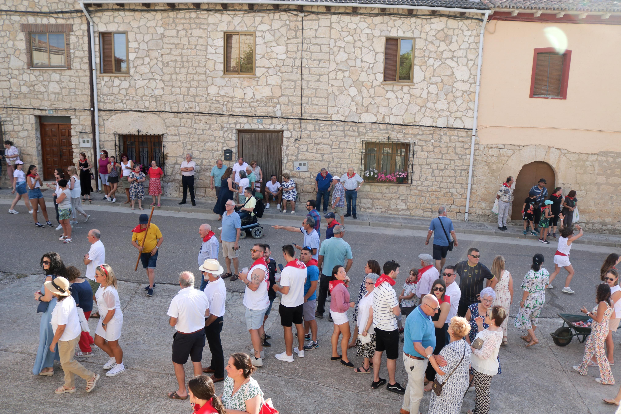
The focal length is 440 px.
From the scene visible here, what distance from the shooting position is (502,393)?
5.62 meters

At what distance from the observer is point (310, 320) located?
6.48 meters

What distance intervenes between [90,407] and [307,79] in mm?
11775

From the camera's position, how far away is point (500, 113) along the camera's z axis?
14.4 meters

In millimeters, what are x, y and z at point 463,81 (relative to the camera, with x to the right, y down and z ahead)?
(4947, -4061, 14344)

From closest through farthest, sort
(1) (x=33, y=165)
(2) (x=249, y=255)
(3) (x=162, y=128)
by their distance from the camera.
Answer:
(2) (x=249, y=255)
(1) (x=33, y=165)
(3) (x=162, y=128)

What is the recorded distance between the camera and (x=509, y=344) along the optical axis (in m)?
6.90

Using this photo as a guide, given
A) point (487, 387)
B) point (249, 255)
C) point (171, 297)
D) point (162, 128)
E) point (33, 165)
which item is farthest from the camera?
point (162, 128)

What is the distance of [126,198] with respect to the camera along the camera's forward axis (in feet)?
50.1

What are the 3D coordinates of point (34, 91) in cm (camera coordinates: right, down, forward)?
(-953, -400, 1537)

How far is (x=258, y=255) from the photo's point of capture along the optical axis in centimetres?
599

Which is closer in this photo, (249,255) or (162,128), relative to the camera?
(249,255)

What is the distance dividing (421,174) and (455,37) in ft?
14.7

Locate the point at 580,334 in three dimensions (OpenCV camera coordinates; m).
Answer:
(4.14, 1.95, 6.82)

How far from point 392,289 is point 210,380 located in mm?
2583

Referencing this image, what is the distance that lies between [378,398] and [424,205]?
34.0 ft

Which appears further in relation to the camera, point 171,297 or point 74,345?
point 171,297

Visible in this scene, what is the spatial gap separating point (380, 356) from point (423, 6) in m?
11.7

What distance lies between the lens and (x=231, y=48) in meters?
14.7

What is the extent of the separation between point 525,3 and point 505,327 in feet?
36.9

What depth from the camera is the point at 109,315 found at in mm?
5398

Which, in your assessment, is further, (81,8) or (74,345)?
(81,8)

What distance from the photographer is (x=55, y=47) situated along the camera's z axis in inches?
598
